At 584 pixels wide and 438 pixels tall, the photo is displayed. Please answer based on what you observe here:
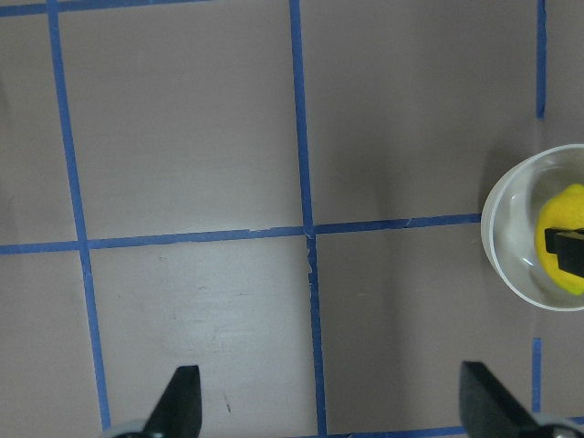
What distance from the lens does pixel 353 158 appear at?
0.433 metres

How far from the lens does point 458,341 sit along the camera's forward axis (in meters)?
0.461

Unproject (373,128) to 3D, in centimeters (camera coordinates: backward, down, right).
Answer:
(-42.9, -9.2, 7.9)

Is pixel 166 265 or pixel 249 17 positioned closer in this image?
pixel 249 17

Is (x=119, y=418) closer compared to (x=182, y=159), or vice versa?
(x=182, y=159)

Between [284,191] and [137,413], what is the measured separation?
29.9cm

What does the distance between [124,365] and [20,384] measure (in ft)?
0.391

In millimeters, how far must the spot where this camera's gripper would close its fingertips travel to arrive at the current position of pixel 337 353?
316

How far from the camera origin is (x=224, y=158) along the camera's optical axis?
0.433 metres

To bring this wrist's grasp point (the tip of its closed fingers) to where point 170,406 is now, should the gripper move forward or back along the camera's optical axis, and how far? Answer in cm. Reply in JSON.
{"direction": "back", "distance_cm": 4.2}

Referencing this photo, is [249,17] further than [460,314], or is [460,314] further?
[460,314]

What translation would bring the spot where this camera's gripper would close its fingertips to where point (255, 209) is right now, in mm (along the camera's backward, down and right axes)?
(-279, -68, -55)

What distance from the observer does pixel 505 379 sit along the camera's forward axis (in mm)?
467

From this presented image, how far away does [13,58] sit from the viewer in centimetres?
41.8

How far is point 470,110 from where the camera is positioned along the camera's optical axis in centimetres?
42.7

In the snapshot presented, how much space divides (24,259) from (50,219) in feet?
0.175

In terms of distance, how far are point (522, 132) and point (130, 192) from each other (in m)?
0.407

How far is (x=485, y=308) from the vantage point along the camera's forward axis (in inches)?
17.94

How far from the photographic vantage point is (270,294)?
0.452 metres

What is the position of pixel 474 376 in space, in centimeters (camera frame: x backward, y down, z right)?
(-13.4, 5.0, 5.6)

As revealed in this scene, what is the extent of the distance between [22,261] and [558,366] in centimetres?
59.4

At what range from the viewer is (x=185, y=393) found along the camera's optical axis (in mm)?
127

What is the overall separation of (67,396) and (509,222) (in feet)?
1.692

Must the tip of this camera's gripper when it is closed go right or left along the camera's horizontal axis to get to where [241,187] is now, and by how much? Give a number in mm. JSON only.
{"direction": "left", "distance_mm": 68}

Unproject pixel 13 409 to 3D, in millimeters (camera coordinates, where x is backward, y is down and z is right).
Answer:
(-469, 214, -317)
